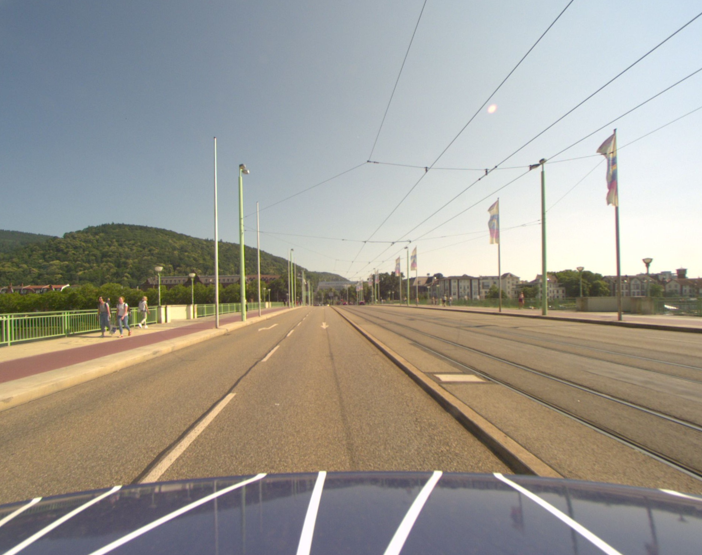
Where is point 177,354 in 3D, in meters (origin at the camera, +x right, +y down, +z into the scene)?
(-5.76, 2.53, 10.66)

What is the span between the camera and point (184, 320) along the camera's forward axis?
79.1ft

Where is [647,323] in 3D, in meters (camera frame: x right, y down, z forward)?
(14.37, 2.31, 17.97)

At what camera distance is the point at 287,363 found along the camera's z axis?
28.7 ft

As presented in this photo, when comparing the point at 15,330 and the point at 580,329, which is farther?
the point at 580,329

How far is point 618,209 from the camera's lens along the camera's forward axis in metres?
19.1

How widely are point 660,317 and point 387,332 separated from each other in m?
16.6

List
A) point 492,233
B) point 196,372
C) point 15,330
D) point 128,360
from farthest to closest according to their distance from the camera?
point 492,233 > point 15,330 > point 128,360 > point 196,372

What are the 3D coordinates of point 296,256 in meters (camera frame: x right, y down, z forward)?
(-11.37, -3.99, 68.14)

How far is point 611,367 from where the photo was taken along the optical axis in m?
7.68

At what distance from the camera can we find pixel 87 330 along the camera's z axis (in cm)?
1359

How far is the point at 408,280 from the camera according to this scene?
6324cm

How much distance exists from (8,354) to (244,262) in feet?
47.9

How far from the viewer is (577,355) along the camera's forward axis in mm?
9072

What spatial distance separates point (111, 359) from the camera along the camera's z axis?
860cm

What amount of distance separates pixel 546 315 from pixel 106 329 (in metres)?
25.9

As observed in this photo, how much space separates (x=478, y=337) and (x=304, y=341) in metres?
6.58

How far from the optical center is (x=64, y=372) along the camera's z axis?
7.09m

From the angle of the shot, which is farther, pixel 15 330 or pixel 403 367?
pixel 15 330

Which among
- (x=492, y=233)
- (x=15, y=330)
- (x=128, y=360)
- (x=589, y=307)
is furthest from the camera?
(x=492, y=233)

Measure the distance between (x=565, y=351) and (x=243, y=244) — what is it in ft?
64.0

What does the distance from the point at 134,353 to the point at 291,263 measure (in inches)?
2060

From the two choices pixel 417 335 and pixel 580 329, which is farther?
pixel 580 329
